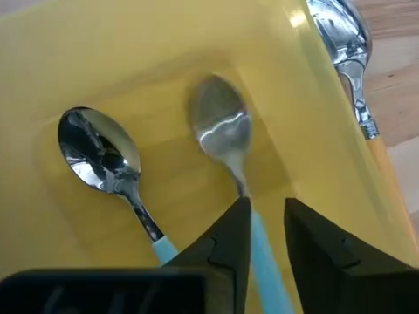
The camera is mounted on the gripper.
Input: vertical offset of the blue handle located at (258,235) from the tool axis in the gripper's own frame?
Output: Shift 0.024 m down to line up.
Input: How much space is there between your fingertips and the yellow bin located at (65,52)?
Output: 0.118 m, roughly.
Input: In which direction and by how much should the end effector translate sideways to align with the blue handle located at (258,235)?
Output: It's 0.003 m left.
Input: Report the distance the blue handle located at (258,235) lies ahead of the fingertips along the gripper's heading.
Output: Something like 0.016 m.
